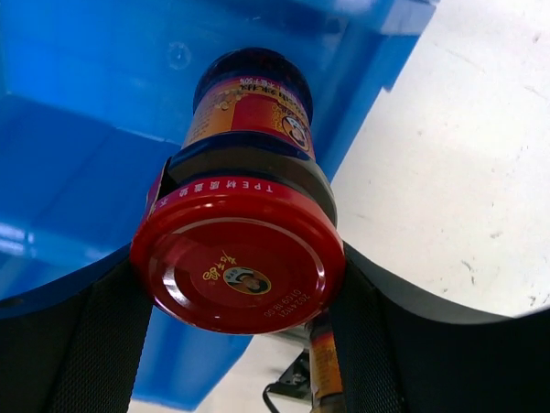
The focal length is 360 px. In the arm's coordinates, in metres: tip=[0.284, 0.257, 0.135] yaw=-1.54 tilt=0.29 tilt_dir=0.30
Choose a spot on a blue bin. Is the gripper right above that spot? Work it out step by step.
Blue bin: at (85, 65)
Where the gripper would land: (242, 238)
Offset right in the image: about -0.115 m
Offset up in the image: about 0.038 m
Image right, in the arm's axes = (cos(yaw), sin(yaw)) = (cos(-1.54), sin(-1.54)) = (0.031, -1.000)
Image up, in the arm's axes = (-sin(yaw), cos(yaw)) = (1.000, 0.031)
Move = offset right * image right + offset up * image up = -0.115 * (0.031, -1.000) + 0.038 * (1.000, 0.031) = (0.034, 0.116) m
New position = tip + move = (0.284, 0.257) + (0.034, 0.116) = (0.318, 0.373) m
Distance to move = sqrt(0.034^2 + 0.116^2) = 0.121 m
Lined up (within 0.02 m)? 0.121 >= 0.02, so no
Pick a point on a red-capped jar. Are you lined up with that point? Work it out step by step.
Red-capped jar: at (237, 253)
Where the gripper would land: (242, 238)
Offset right in the image: about 0.004 m
Offset up in the image: about 0.028 m, after correcting for the viewing angle (in raw pixels, the point is below the landing spot)
Image right, in the arm's axes = (cos(yaw), sin(yaw)) = (cos(-1.54), sin(-1.54)) = (0.031, -1.000)
Image up, in the arm's axes = (-sin(yaw), cos(yaw)) = (1.000, 0.031)
Move = offset right * image right + offset up * image up = 0.004 * (0.031, -1.000) + 0.028 * (1.000, 0.031) = (0.028, -0.003) m
New position = tip + move = (0.284, 0.257) + (0.028, -0.003) = (0.312, 0.254) m
Distance to move = sqrt(0.028^2 + (-0.003)^2) = 0.028 m
Lined up (within 0.02 m)? 0.028 >= 0.02, so no
